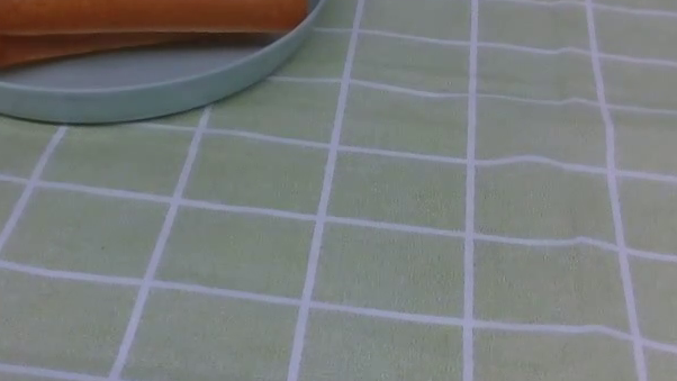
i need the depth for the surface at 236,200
Roughly 33.4 centimeters

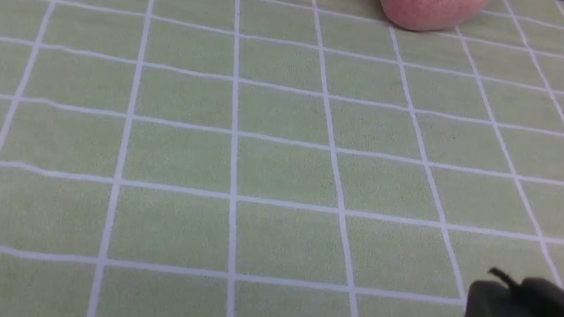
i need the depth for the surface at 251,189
Roughly 26.2 centimeters

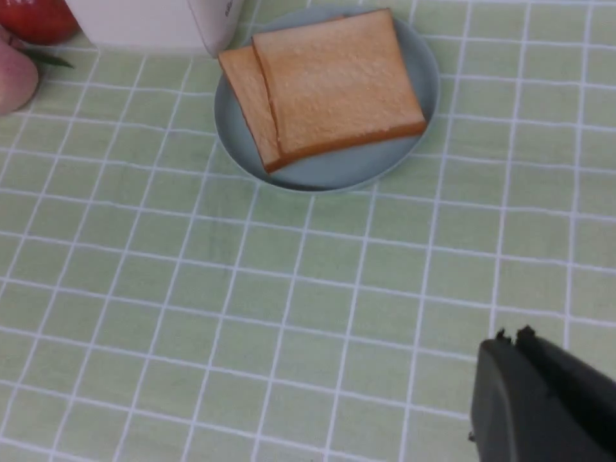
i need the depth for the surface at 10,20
Roughly 52.9 centimeters

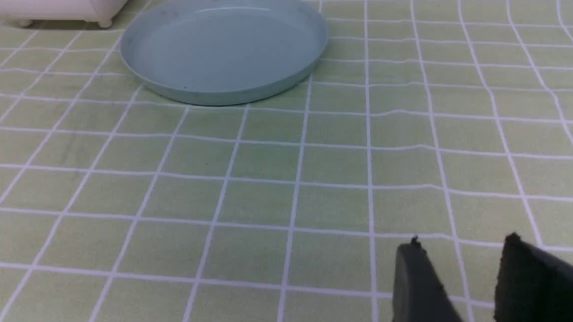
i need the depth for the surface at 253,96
Roughly 36.3 centimeters

